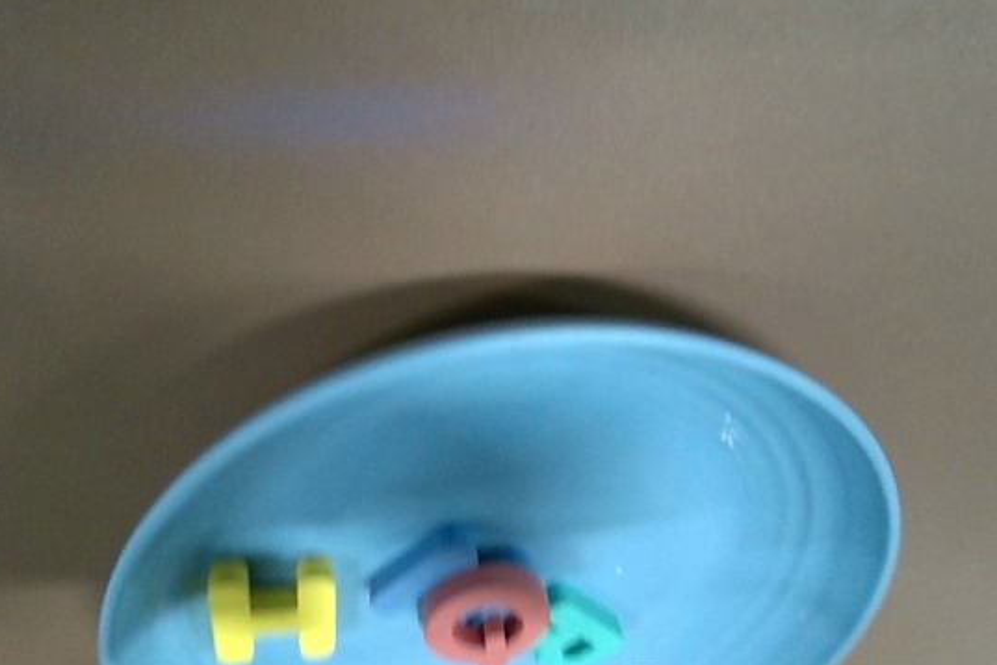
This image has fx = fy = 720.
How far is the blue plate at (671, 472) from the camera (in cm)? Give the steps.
True size: about 18.6 cm
Opposite edges: (102, 664), (896, 494)
Size in the image = sqrt((896 - 102)^2 + (664 - 494)^2) = 812 px
Depth = focal length * true size / size in the image = 720 * 18.6 / 812 = 16.5 cm
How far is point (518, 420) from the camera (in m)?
0.16
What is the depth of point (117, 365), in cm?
14.0
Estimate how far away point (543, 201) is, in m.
0.14
